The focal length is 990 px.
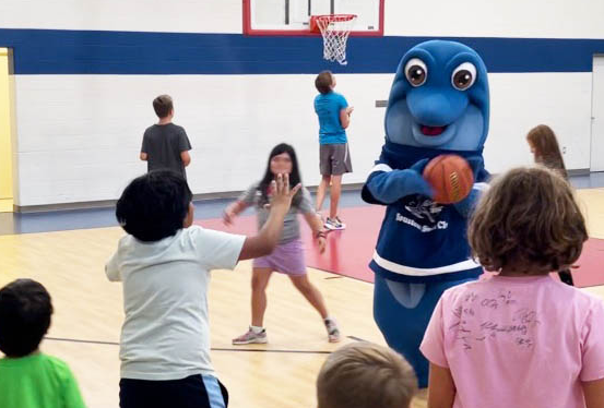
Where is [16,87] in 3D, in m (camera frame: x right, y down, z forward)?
(-3.88, -1.58, 13.49)

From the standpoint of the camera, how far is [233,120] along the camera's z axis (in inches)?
595

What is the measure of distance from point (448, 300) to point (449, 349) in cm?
12

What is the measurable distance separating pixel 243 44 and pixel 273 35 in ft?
1.93

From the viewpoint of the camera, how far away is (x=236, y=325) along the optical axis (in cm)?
729

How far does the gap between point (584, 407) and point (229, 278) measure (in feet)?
23.0

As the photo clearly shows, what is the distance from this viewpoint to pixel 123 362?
325 centimetres

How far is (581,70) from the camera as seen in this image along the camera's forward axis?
18429 mm

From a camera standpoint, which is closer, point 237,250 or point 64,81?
point 237,250

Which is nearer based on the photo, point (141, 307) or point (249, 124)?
point (141, 307)

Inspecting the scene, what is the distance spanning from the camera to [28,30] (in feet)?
44.0

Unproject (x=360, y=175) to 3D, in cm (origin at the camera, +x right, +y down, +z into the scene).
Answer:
(98, -48, 1638)

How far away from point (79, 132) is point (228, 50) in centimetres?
261

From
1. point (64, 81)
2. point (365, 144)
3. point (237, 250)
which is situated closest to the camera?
point (237, 250)

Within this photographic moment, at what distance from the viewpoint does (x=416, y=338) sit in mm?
5462

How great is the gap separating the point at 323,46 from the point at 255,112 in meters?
1.49

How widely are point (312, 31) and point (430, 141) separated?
877 centimetres

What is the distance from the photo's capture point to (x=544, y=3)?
17.8 metres

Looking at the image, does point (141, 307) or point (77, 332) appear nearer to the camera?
point (141, 307)

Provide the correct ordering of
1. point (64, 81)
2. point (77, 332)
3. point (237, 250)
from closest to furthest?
point (237, 250)
point (77, 332)
point (64, 81)

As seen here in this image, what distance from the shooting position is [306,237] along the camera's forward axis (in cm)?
1117

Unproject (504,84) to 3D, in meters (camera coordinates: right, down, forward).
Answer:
(3.57, -2.12, 17.46)

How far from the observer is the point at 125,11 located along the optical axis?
1407 cm
